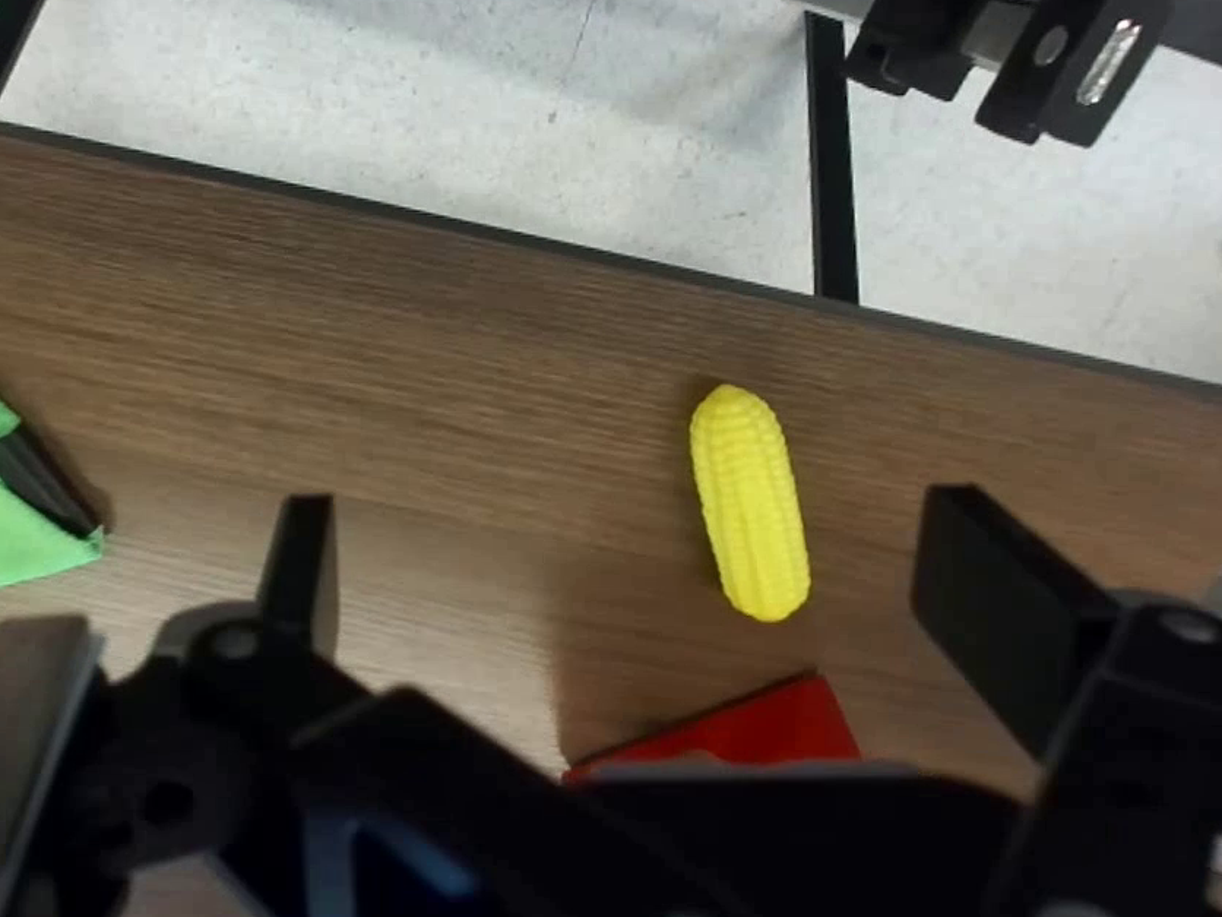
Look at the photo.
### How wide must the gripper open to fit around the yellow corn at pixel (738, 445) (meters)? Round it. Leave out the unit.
0.03

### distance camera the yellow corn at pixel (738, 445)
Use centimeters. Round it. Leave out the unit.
36

